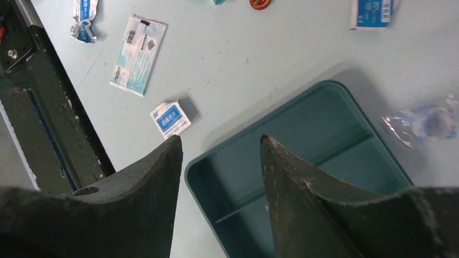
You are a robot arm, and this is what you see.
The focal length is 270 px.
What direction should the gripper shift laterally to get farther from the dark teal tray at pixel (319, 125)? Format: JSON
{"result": "left"}
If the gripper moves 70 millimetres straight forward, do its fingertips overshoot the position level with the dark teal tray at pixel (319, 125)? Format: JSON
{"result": false}
